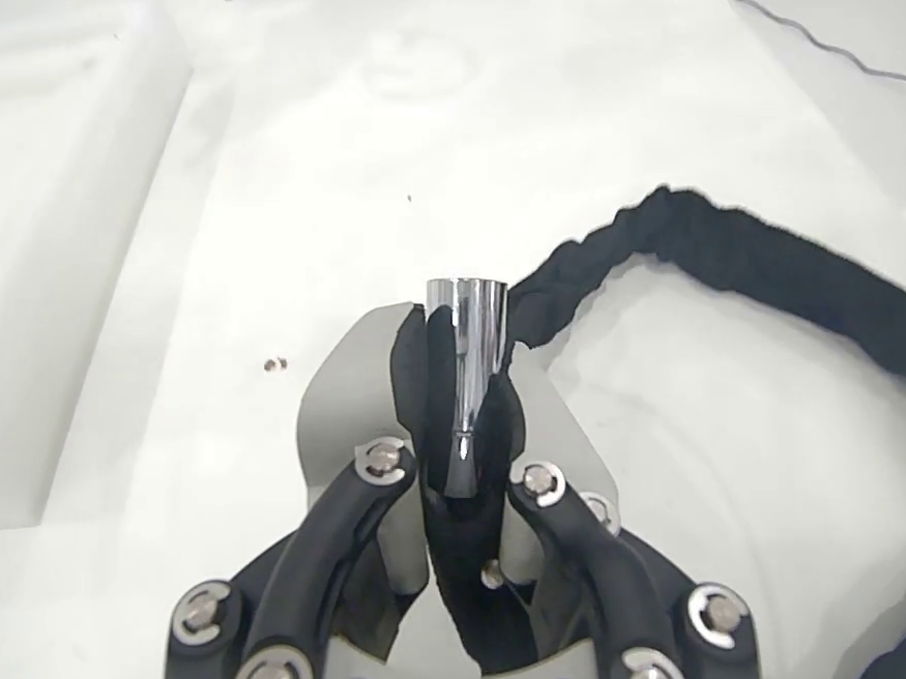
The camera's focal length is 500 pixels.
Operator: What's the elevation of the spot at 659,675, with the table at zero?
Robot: 9.4 centimetres
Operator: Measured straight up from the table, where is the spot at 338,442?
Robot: 8.3 centimetres
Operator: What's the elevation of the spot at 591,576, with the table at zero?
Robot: 8.7 centimetres
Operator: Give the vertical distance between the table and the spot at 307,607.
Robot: 9.3 centimetres
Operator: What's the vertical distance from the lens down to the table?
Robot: 16.7 centimetres
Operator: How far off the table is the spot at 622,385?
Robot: 0.0 centimetres
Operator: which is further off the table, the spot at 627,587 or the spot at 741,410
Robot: the spot at 627,587
